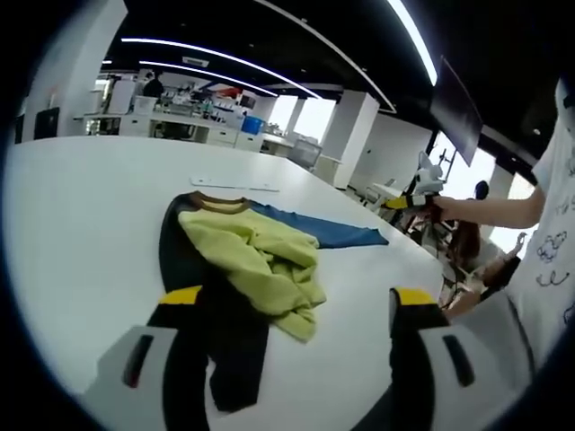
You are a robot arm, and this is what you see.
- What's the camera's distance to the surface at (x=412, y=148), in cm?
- It's 412.1 cm away.
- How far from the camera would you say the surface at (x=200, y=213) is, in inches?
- Looks like 13.5 in.
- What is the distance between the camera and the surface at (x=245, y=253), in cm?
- The depth is 23.3 cm.
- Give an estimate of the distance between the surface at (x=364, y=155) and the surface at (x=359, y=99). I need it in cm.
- Around 170.4 cm.
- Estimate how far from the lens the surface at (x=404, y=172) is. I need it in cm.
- Looks like 431.0 cm.
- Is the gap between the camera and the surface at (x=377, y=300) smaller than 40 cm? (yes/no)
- yes
